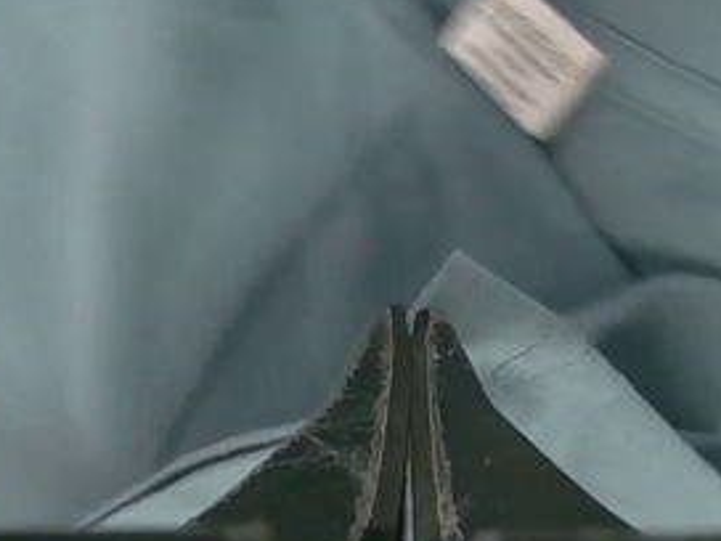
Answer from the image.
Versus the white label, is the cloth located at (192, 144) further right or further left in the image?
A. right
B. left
B. left
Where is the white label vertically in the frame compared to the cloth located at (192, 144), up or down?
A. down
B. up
B. up
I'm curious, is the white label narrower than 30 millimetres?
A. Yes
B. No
A. Yes
